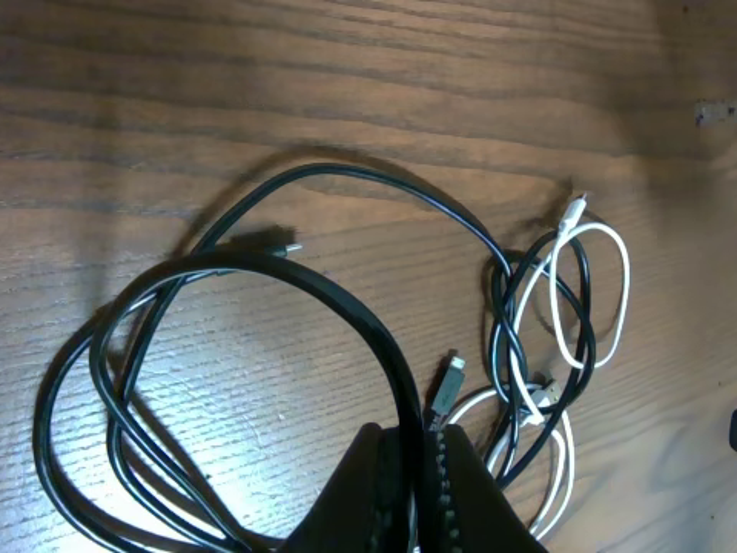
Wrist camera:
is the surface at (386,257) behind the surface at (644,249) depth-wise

no

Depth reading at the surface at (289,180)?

0.191 m

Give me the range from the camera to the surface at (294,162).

0.193 m

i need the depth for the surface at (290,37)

0.185 m

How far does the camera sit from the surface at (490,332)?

0.247 m

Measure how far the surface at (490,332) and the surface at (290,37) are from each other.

0.159 m

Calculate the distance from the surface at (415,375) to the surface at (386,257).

0.059 m

